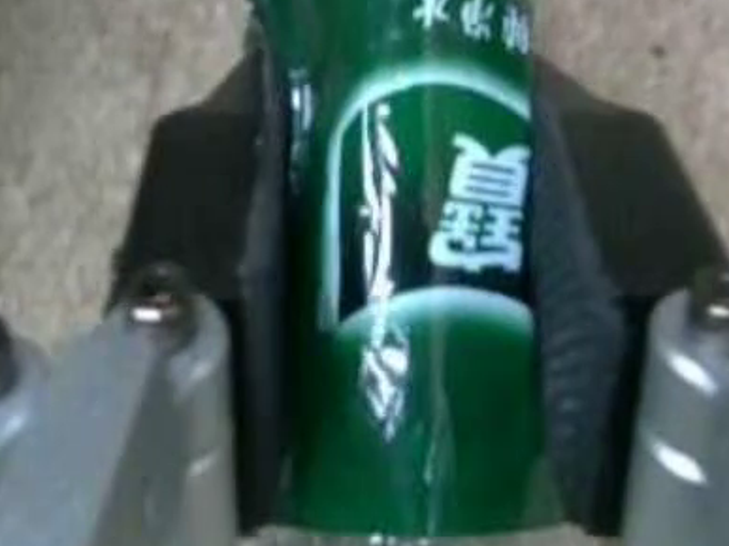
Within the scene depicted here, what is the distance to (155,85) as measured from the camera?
174 mm

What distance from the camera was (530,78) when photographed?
0.113 meters

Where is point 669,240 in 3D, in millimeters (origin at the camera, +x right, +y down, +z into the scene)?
(30, -3, 93)

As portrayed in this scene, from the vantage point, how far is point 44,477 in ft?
0.225

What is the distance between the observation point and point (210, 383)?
0.274 ft

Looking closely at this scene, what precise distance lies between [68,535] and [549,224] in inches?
2.31

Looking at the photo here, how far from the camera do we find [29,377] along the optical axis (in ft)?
0.270

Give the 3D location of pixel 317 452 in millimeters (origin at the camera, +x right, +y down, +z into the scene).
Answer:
(-6, 15, 105)

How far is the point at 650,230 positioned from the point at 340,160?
0.114ft

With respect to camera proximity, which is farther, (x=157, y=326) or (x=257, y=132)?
(x=257, y=132)

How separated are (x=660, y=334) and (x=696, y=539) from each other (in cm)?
1.6

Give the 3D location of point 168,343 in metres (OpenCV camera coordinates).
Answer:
(-0.018, 0.005, 0.083)

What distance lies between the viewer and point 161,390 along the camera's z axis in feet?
0.260

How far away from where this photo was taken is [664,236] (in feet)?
0.305

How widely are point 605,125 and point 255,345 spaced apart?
4.5cm

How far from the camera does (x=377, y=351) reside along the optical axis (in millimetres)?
103

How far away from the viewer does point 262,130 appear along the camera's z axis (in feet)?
0.347
